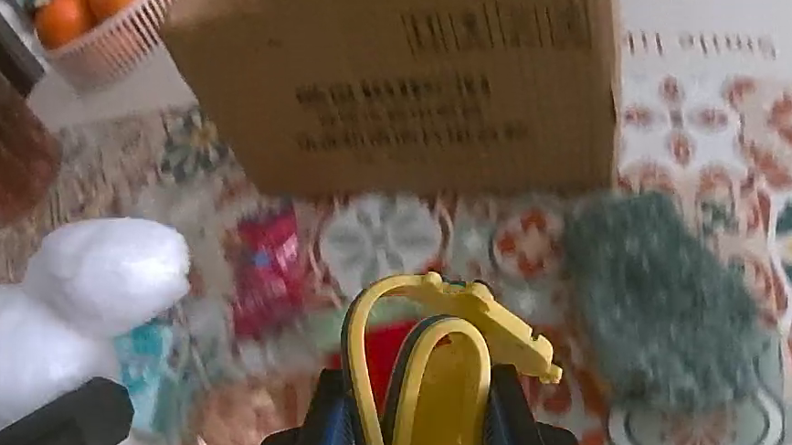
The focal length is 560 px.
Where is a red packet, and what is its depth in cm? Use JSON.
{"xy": [266, 272], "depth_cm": 32.0}
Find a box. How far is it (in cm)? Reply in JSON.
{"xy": [426, 57], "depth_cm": 25.5}
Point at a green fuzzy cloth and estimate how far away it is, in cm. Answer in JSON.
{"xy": [663, 313], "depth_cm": 24.5}
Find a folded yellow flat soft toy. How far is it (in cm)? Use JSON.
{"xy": [430, 414], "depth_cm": 11.7}
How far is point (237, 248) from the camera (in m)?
0.37
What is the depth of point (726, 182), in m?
0.30
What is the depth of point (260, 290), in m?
0.32
